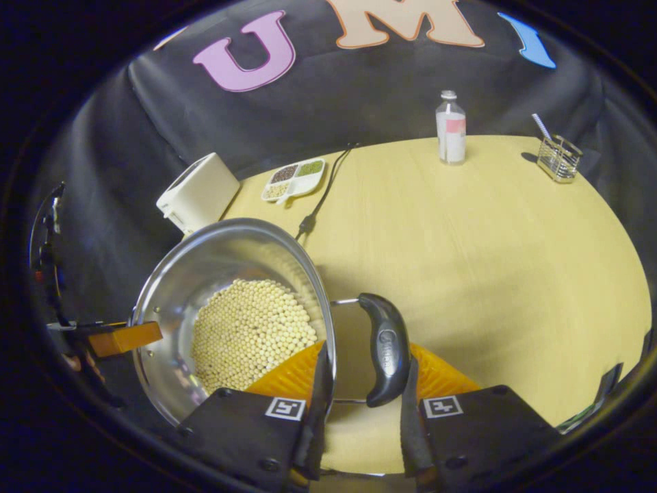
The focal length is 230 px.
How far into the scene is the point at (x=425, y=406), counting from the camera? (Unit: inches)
about 2.2 in

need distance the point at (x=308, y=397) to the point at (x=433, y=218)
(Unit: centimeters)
about 35.0 cm

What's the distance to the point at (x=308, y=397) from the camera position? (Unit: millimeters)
about 76 mm

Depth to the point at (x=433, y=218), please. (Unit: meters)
about 0.341 m

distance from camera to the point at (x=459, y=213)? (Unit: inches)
about 12.8 in

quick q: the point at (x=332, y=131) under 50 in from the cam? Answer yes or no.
yes

